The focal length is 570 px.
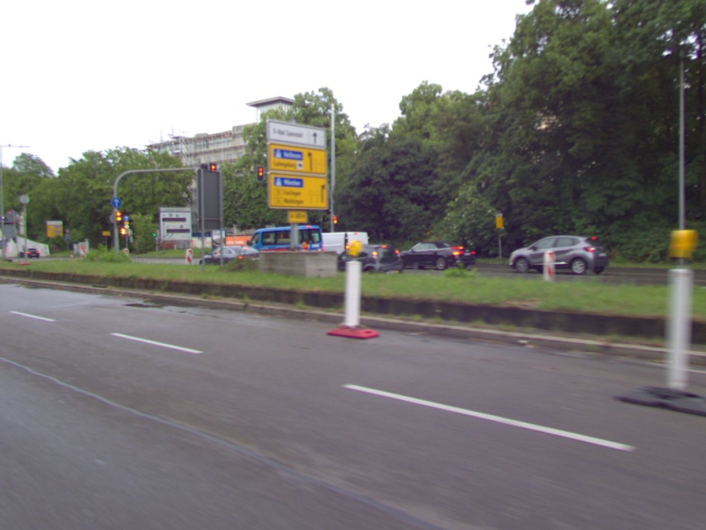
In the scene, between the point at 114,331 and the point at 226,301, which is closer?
the point at 114,331

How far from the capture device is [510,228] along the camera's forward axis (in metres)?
34.1

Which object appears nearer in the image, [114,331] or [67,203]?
[114,331]

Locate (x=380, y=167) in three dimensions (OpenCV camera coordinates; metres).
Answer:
(2.04, -6.78, 40.95)

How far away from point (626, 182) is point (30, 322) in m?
27.4

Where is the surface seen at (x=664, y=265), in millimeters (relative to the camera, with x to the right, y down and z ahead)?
(15039, 9, 26536)

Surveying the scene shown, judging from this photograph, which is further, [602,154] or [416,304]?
[602,154]

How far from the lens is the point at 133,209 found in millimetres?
79167

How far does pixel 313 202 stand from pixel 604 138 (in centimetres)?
1843

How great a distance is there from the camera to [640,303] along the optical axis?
30.1 ft

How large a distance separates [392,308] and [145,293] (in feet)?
35.4

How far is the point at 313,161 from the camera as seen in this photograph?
57.5 feet

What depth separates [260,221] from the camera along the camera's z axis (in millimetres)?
66307

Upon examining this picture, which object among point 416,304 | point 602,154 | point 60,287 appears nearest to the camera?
point 416,304

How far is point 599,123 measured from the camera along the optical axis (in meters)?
27.6

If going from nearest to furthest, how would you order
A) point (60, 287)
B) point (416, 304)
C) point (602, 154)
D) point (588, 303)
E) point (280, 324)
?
point (588, 303) → point (416, 304) → point (280, 324) → point (60, 287) → point (602, 154)

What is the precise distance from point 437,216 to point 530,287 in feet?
98.5

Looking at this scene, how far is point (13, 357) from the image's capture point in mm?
9030

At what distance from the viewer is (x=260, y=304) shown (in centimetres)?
1457

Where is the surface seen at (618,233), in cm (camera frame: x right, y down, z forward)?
(1443, -161, 3006)

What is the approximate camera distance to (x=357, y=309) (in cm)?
1212

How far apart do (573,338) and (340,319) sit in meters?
4.84

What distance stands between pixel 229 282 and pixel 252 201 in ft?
163
